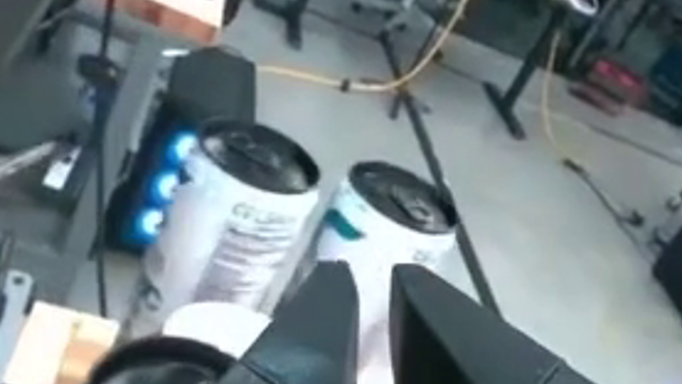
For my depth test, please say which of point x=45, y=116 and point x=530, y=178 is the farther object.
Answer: Point x=530, y=178 is further away.
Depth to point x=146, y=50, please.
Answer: It's roughly 1.52 m from the lens.
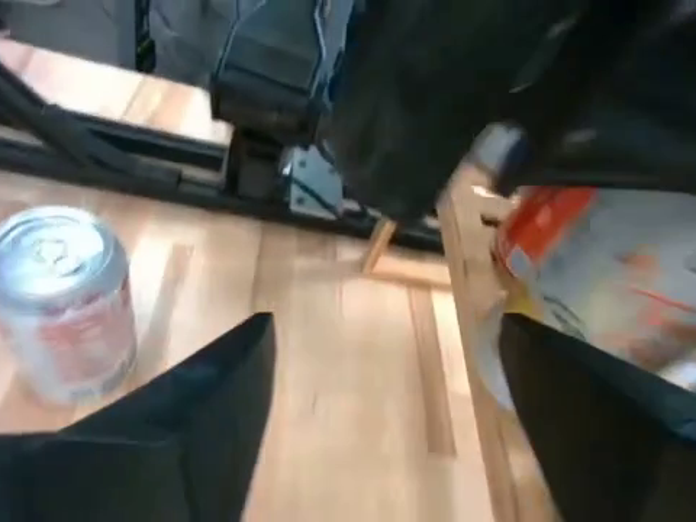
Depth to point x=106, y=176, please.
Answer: It's roughly 0.39 m from the lens.
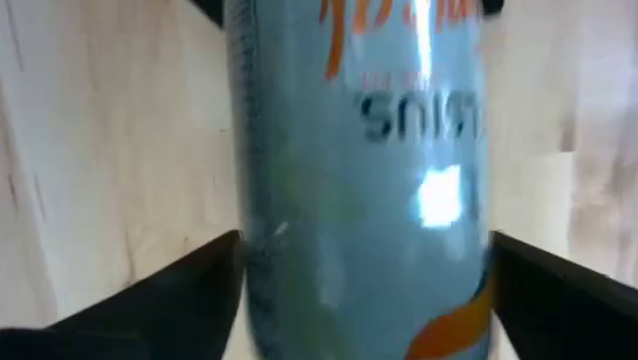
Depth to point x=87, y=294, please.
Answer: It's roughly 0.22 m from the lens.
